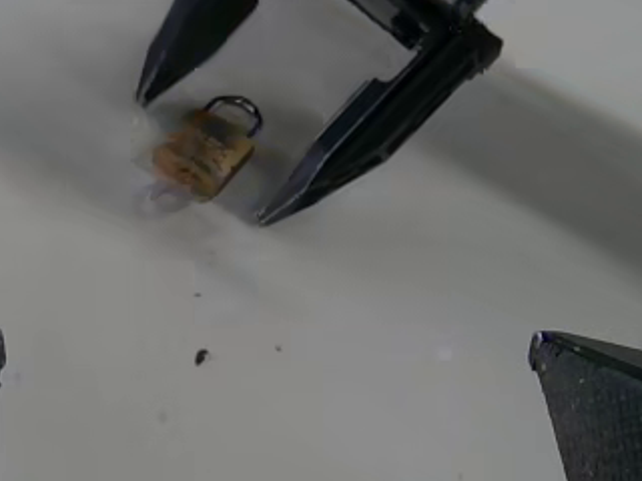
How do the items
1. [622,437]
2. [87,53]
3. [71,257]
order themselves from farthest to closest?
[87,53]
[71,257]
[622,437]

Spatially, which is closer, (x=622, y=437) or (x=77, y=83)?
(x=622, y=437)

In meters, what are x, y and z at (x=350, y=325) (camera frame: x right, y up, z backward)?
(0.007, -0.022, -0.205)

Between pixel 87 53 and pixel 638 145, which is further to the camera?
pixel 638 145

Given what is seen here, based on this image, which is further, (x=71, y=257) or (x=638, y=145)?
(x=638, y=145)

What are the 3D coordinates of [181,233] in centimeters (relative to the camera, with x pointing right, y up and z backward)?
(-3.7, 0.2, -20.6)

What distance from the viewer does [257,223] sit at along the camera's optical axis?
0.216 meters

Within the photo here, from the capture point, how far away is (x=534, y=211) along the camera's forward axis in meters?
0.255

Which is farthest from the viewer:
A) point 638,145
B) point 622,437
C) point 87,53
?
point 638,145

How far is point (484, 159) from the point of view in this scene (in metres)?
0.262

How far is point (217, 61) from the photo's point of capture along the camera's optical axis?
0.822ft

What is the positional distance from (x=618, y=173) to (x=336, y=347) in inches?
5.35

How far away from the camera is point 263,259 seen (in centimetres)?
20.9

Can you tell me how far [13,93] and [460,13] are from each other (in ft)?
0.396

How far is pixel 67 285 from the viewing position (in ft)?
0.604

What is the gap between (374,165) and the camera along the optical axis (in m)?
0.222

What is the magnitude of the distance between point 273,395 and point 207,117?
0.091 meters

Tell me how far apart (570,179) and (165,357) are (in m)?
0.154

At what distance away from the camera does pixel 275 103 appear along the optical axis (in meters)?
0.247

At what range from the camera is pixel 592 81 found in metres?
0.315

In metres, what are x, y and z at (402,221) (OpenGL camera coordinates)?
(0.022, 0.005, -0.233)

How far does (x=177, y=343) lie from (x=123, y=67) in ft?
0.311

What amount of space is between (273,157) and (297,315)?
54 mm
